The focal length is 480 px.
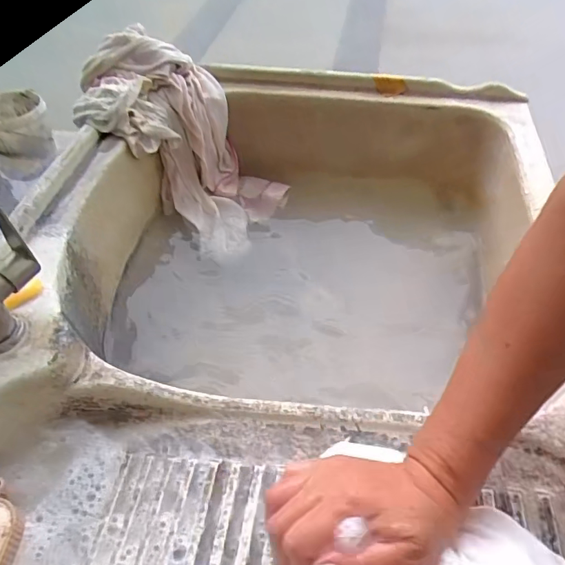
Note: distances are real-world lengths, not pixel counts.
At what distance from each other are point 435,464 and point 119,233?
491 mm

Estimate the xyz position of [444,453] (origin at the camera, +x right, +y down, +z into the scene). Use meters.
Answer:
(0.100, 0.106, 0.299)

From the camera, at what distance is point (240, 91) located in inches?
30.66

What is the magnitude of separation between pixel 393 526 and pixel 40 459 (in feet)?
1.008

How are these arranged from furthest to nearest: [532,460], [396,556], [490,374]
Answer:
[532,460] → [490,374] → [396,556]

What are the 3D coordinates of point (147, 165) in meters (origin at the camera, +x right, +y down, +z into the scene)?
(-0.192, -0.167, 0.687)

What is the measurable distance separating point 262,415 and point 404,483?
0.157 meters

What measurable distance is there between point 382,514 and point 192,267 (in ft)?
1.456

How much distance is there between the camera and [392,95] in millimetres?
711

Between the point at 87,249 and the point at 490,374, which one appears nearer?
the point at 490,374

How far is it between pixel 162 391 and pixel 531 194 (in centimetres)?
44.3

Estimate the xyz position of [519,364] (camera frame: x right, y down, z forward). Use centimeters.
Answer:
(14.1, 4.9, 28.8)

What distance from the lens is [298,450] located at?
15.55 inches

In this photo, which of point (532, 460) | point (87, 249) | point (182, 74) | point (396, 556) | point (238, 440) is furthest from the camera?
point (182, 74)

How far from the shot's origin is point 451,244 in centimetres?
65.6

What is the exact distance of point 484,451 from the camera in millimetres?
293

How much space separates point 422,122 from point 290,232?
25.5 centimetres

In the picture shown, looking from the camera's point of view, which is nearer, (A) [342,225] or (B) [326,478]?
(B) [326,478]

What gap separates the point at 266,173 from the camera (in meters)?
0.794

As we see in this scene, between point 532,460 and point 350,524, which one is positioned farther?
point 532,460

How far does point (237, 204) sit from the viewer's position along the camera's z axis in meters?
0.743

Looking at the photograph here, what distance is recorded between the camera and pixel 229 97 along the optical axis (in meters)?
0.776

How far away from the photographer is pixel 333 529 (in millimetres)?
266
